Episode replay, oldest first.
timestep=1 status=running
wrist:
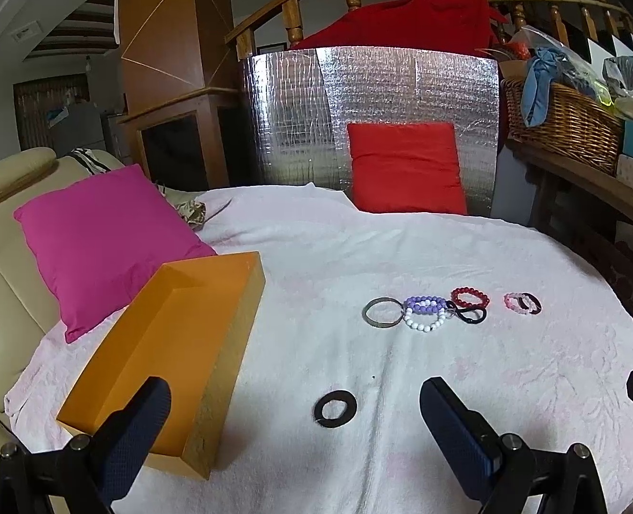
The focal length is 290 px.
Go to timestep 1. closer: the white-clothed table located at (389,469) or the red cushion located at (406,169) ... the white-clothed table
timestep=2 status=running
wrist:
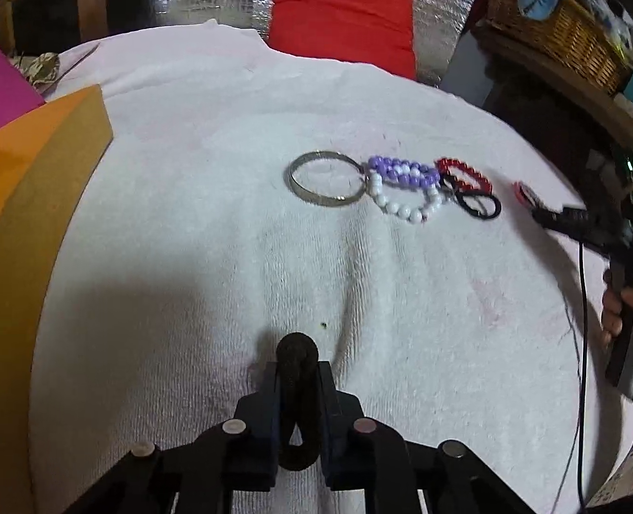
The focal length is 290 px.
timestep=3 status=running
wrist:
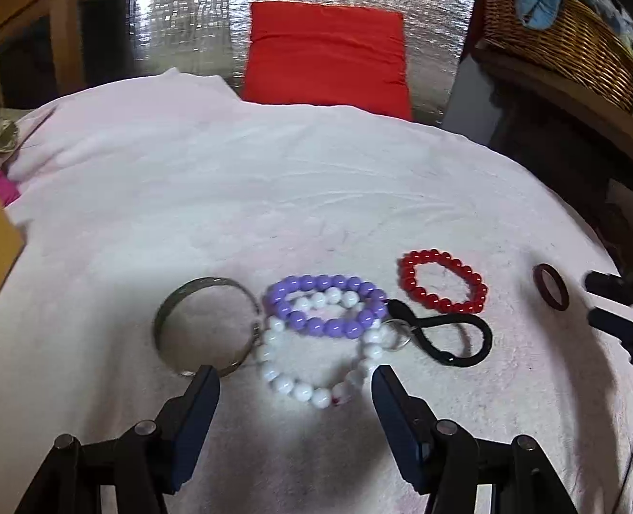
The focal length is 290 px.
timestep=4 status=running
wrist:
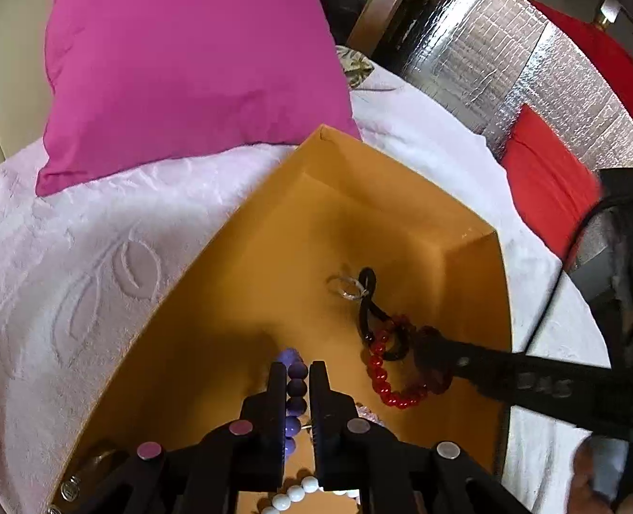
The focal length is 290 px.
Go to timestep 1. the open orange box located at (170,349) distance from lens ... 38 centimetres
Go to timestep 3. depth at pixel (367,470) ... 10 centimetres
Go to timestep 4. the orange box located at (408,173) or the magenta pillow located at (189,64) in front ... the magenta pillow
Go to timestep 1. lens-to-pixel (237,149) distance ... 111 centimetres
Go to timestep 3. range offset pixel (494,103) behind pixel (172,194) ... 55 centimetres
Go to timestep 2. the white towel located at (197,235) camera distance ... 17 centimetres
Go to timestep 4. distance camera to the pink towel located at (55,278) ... 14 centimetres
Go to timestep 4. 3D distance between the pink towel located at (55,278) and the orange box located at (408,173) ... 30 centimetres
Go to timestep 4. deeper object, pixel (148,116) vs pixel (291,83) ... pixel (291,83)
